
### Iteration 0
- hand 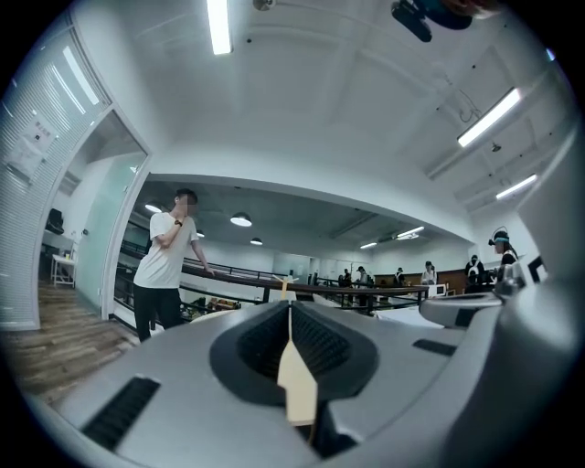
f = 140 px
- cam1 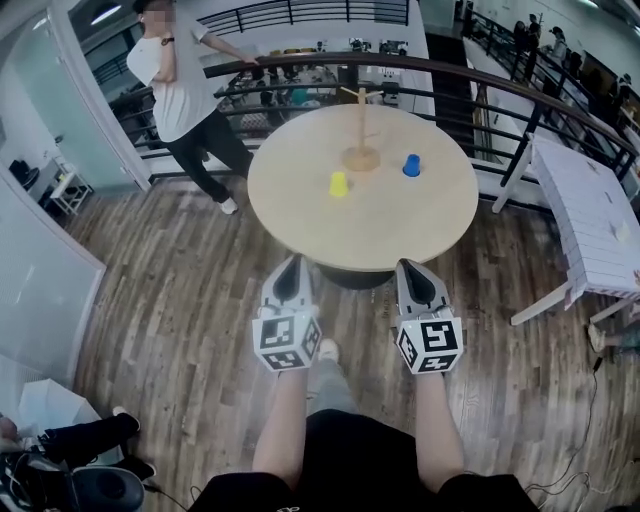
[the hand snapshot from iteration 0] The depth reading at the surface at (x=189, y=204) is 1.13 metres.
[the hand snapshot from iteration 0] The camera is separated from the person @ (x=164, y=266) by 0.94 metres.

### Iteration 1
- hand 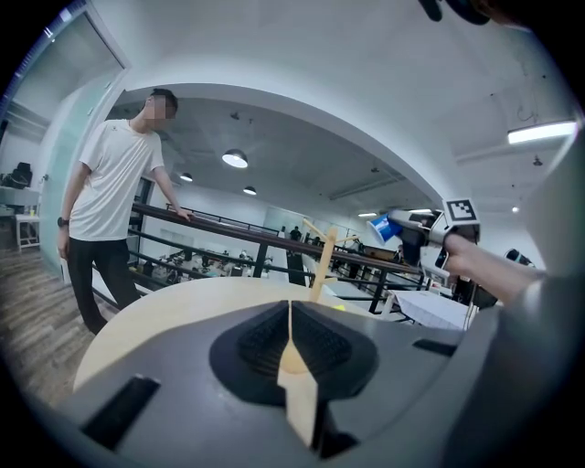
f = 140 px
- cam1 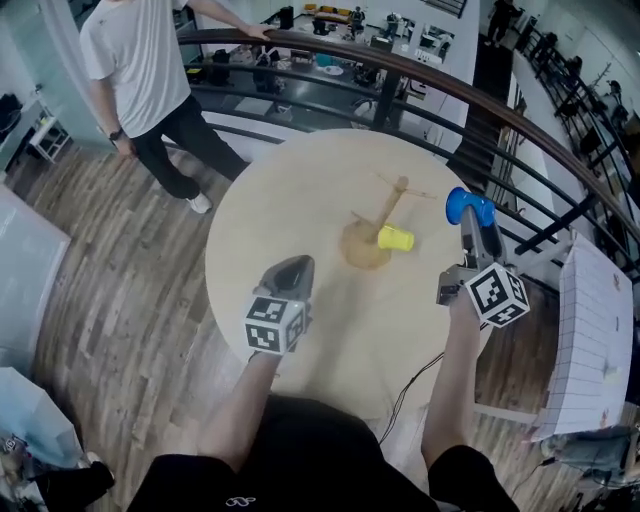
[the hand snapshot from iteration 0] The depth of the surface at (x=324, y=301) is 5.57 metres.
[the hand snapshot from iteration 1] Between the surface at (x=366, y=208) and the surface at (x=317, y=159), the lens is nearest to the surface at (x=317, y=159).
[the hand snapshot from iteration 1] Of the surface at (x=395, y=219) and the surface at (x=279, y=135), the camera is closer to the surface at (x=395, y=219).
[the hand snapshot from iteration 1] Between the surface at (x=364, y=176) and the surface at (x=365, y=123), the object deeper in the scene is the surface at (x=364, y=176).
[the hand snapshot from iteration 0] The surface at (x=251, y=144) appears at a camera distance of 1.77 metres.
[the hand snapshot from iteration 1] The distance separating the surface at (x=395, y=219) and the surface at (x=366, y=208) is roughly 6.88 metres.
